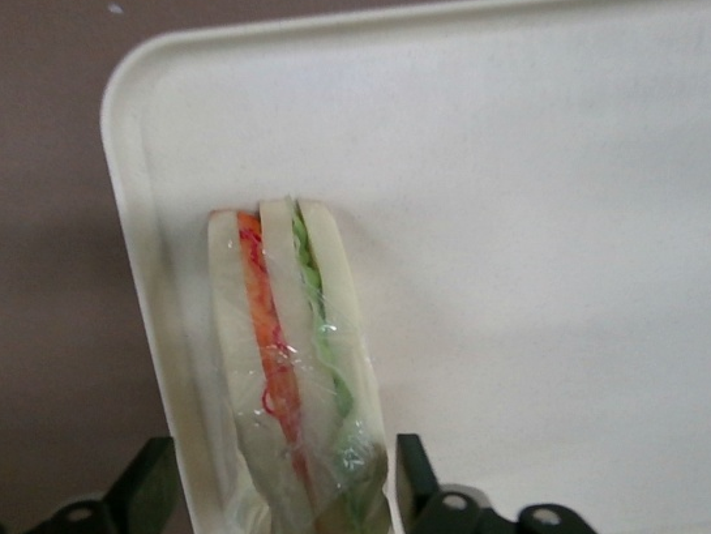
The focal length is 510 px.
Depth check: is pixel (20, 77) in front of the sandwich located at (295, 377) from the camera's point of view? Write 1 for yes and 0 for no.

0

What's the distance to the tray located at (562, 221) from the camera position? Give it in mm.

218

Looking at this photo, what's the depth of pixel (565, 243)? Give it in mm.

220

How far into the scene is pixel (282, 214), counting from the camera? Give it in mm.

208

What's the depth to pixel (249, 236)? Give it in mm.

199

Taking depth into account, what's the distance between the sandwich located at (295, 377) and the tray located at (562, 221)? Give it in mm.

134

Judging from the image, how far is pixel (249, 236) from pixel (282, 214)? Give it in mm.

17

